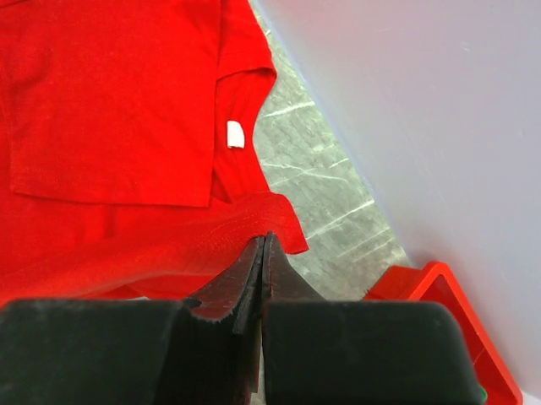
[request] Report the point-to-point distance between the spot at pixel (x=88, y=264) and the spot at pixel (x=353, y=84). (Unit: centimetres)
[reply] Approximately 28.6 centimetres
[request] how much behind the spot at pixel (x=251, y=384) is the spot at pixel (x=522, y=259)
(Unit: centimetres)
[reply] Approximately 24.7 centimetres
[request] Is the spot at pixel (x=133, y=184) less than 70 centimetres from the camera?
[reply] Yep
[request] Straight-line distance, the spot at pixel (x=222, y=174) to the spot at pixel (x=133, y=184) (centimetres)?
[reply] Approximately 8.3 centimetres
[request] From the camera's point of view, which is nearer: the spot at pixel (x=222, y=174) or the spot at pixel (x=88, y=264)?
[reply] The spot at pixel (x=88, y=264)
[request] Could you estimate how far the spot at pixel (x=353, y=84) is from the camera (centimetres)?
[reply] Approximately 33.9 centimetres
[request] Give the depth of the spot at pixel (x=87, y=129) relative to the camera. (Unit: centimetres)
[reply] Approximately 28.8 centimetres
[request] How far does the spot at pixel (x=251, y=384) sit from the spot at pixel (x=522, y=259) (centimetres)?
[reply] Approximately 35.0 centimetres
